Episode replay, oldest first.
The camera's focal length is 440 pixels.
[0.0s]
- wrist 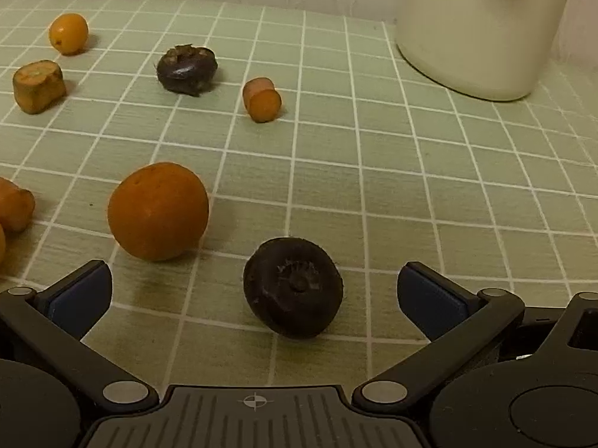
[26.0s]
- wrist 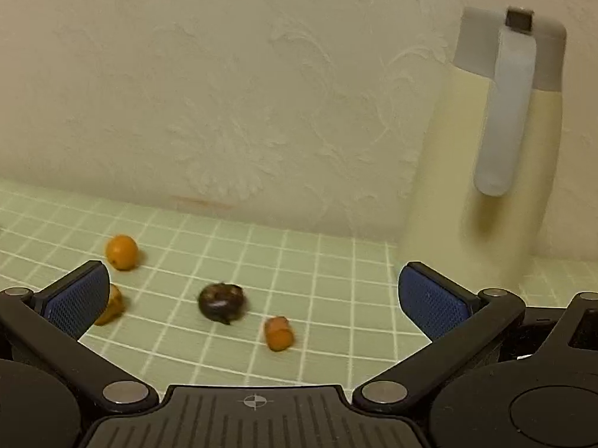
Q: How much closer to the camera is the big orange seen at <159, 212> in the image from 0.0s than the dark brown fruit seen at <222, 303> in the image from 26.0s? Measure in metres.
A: 0.180 metres
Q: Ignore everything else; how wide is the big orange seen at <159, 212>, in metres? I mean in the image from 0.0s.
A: roughly 0.043 metres
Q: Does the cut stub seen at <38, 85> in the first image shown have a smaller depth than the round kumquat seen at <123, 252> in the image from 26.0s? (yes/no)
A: yes
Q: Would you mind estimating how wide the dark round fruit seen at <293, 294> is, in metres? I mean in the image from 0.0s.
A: roughly 0.040 metres
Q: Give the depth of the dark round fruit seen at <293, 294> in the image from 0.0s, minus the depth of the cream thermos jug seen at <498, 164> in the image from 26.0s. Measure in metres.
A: -0.107 metres
